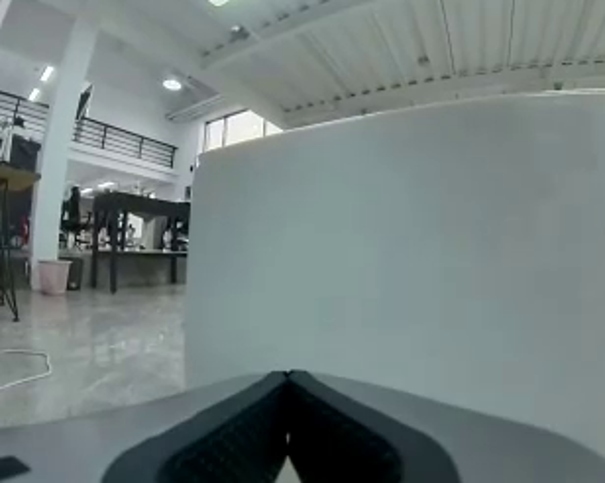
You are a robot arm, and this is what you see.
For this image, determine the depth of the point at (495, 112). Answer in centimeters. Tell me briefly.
In camera coordinates, the point at (495, 112) has a depth of 23.7 cm.
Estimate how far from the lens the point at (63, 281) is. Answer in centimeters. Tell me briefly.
The point at (63, 281) sits 205.5 cm from the camera.
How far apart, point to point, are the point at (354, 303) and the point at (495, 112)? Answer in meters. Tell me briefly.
Measured in 3D, the distance from the point at (354, 303) to the point at (495, 112) is 0.234 m.
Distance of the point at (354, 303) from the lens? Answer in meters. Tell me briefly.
The range from the camera to the point at (354, 303) is 0.309 m.
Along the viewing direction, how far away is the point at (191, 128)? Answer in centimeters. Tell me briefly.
Relative to the camera, the point at (191, 128) sits at a depth of 641.2 cm.
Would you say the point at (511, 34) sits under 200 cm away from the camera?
No.
